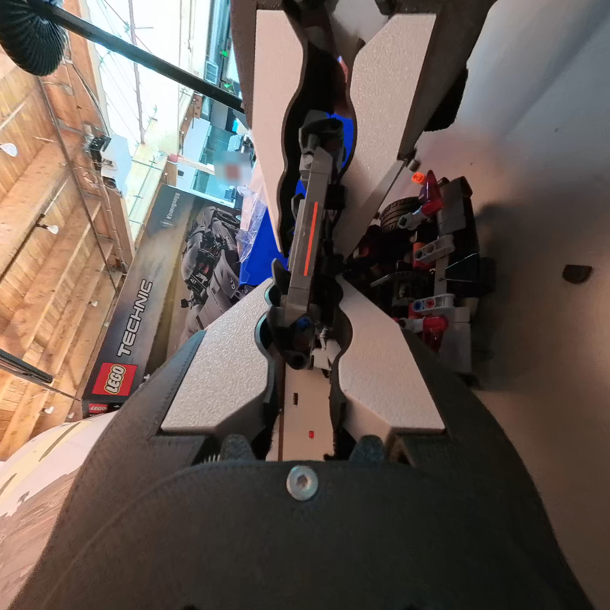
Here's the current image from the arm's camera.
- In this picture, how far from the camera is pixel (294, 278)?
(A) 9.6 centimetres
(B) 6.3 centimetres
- (A) 9.6 centimetres
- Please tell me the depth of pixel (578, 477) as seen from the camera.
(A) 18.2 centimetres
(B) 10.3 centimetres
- (B) 10.3 centimetres
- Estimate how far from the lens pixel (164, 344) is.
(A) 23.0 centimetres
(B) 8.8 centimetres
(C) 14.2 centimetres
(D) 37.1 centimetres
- (D) 37.1 centimetres
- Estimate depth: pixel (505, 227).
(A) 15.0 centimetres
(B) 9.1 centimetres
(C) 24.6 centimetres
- (A) 15.0 centimetres
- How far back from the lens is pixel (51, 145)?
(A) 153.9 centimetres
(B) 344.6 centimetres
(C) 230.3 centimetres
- (B) 344.6 centimetres
